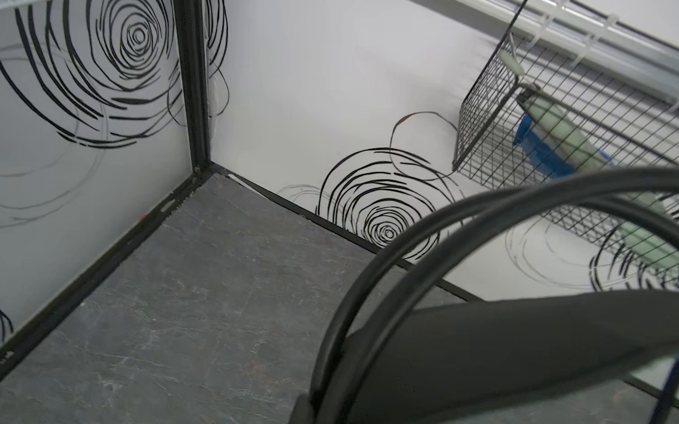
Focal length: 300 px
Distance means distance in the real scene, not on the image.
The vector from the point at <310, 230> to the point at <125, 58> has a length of 15.1 inches.
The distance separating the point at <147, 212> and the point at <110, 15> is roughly 12.3 inches.
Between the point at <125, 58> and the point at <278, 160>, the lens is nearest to the point at <125, 58>.
